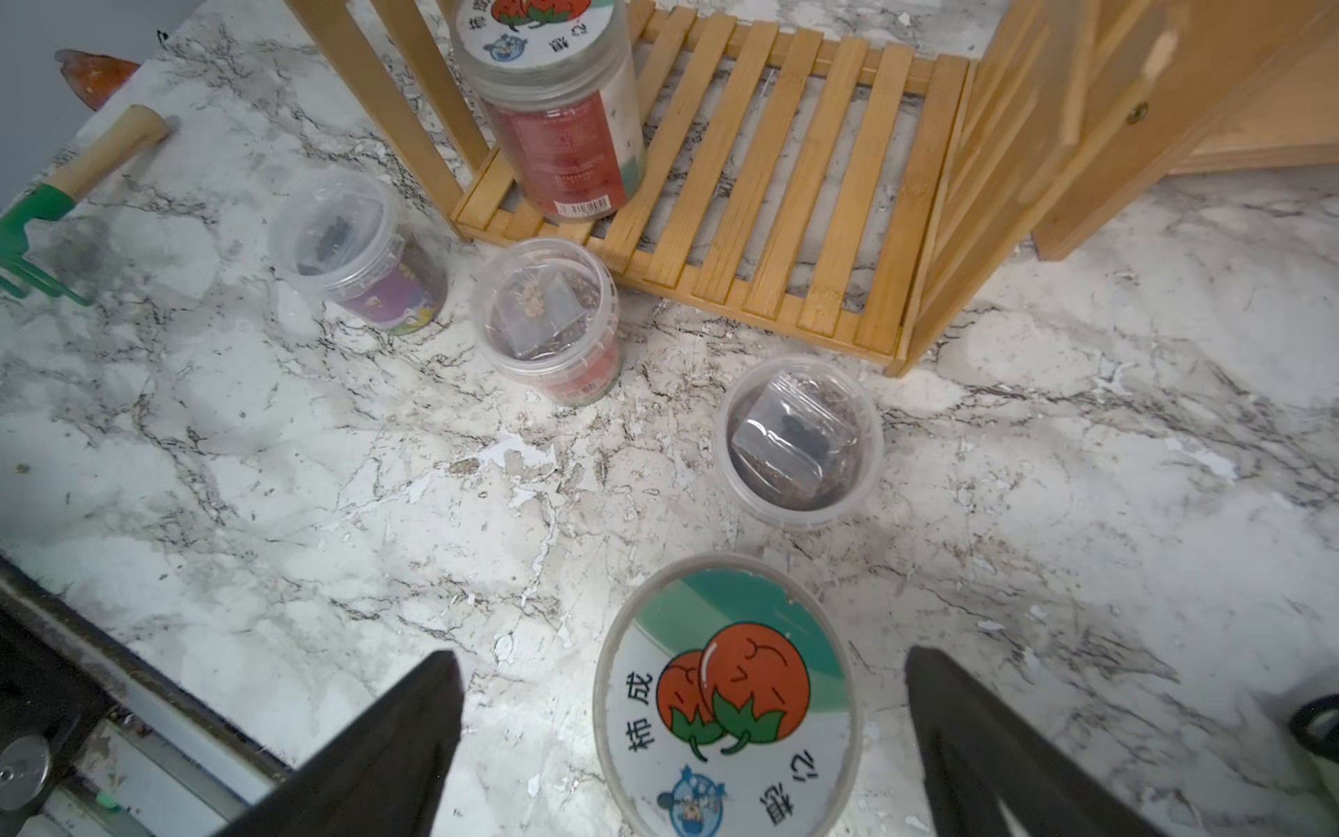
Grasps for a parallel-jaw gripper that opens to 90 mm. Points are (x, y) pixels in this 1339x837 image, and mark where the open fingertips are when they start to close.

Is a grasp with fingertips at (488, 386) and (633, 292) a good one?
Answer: Yes

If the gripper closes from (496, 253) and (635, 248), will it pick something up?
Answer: No

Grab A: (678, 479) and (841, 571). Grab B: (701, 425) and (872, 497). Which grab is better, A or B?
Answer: B

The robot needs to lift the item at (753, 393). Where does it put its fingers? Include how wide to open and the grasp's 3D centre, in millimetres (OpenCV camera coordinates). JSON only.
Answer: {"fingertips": [[704, 409], [870, 514]], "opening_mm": 89, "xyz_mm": [53, 19, 223]}

